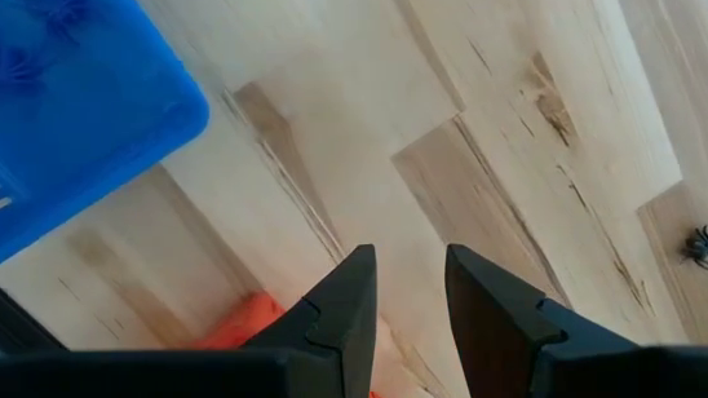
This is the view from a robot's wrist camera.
Please tell me whether the surface at (514, 262) or the surface at (407, 78) is farther from the camera.
(A) the surface at (407, 78)
(B) the surface at (514, 262)
(B)
Please tell me whether the surface at (296, 268) or the surface at (377, 39) is farther from the camera.
(A) the surface at (296, 268)
(B) the surface at (377, 39)
(A)
the camera and the surface at (181, 268) less than 14 centimetres apart?
(A) Yes
(B) No
(B)
